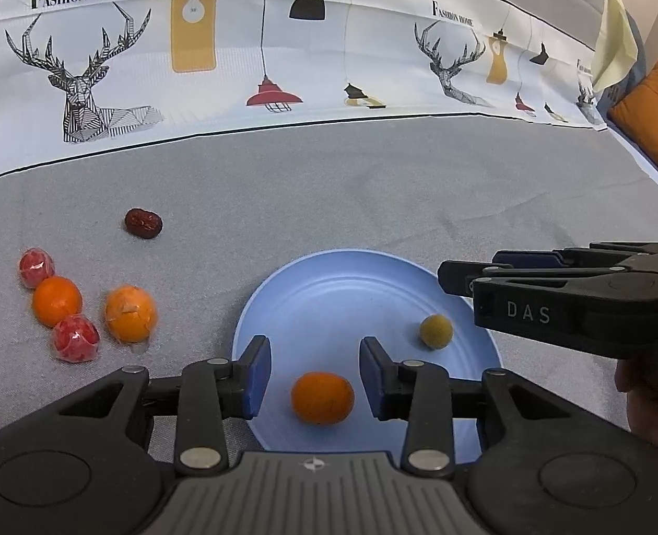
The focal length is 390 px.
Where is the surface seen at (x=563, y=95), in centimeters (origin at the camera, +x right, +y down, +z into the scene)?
(64.5, -46.0, 84.2)

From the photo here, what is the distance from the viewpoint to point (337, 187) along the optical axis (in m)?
0.394

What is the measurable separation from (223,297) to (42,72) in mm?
371

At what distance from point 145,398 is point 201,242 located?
0.788ft

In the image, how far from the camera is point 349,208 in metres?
0.379

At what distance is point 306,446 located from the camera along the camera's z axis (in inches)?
8.75

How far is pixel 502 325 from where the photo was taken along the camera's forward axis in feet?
0.467

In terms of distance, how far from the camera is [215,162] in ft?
1.232

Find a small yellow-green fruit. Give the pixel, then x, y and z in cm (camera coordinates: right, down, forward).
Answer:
[435, 330], at (8.1, 4.8, 28.6)

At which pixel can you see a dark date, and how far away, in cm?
(143,222), 28.8 cm

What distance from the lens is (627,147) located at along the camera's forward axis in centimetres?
89.5

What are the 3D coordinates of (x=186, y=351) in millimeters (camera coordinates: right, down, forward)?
(-96, 58, 247)

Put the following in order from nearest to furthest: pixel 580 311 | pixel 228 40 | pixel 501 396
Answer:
pixel 501 396 < pixel 580 311 < pixel 228 40

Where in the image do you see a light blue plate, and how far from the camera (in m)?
(339, 289), 0.304 m

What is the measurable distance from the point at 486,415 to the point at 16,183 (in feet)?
1.382

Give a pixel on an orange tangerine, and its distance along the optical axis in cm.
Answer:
[322,398], 21.8 cm

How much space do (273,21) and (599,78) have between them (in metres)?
1.061

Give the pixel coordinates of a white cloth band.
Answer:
(275, 54)

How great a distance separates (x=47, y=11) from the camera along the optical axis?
29.0 centimetres

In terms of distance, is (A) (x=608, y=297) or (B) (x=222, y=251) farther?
(B) (x=222, y=251)

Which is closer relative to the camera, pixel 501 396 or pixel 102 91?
pixel 501 396

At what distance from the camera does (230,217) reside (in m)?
0.334
